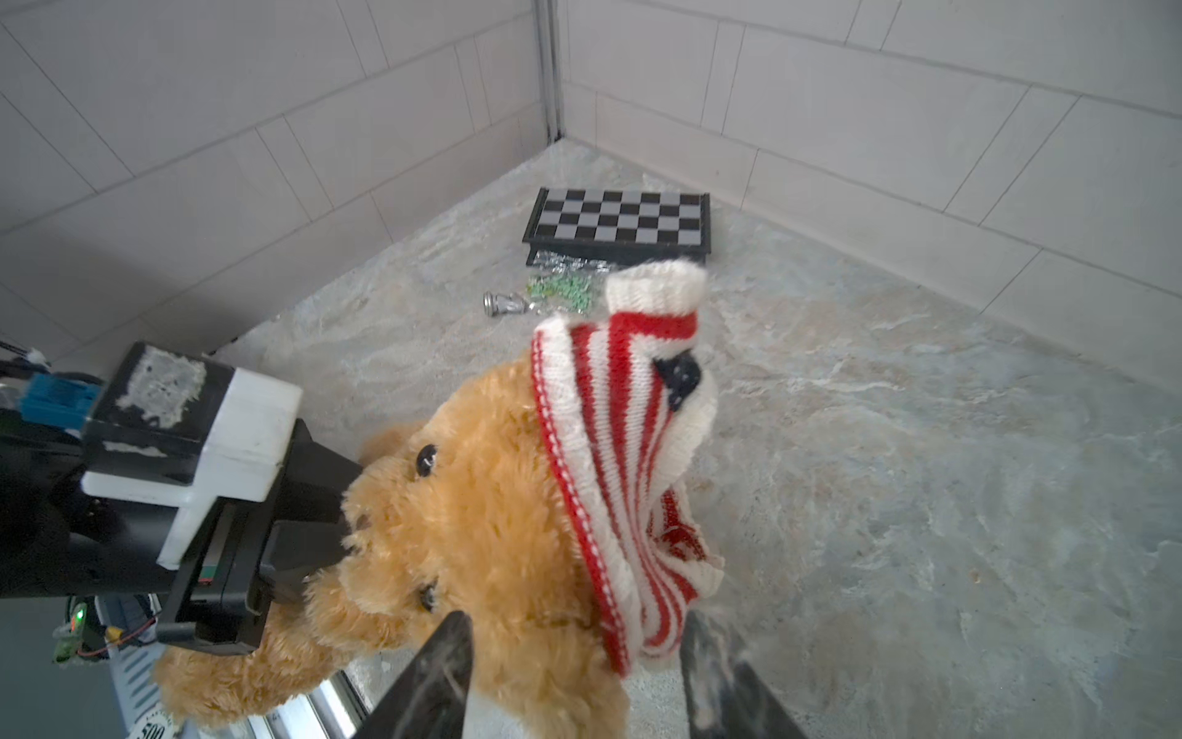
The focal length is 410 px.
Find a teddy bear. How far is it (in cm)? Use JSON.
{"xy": [514, 506], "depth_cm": 12.7}
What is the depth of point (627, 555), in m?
0.13
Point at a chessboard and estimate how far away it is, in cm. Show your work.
Position in the image: (625, 226)
Opposite edges: (527, 226), (708, 227)
Span in the image = sqrt((708 - 527)^2 + (227 - 226)^2) = 181 px
True span: about 24.6 cm
Depth = focal length * true span / span in the image = 410 * 24.6 / 181 = 55.7 cm
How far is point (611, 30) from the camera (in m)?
0.64
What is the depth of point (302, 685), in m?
0.23
